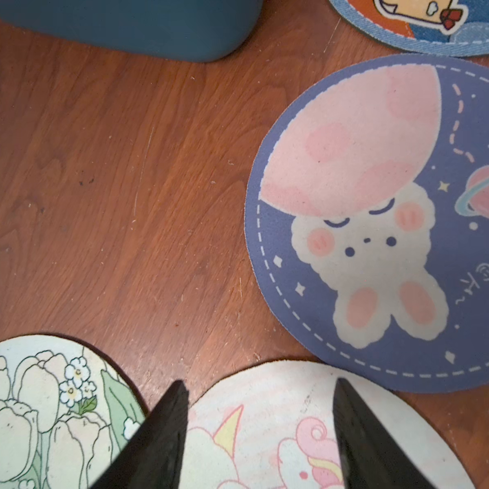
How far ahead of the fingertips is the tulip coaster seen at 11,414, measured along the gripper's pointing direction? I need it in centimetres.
around 4.5 cm
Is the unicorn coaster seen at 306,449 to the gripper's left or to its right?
right
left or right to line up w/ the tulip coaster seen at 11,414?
left
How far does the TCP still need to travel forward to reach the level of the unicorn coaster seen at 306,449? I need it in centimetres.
around 2.1 cm
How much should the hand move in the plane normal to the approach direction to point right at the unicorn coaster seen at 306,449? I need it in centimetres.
right 2.2 cm and down 6.8 cm
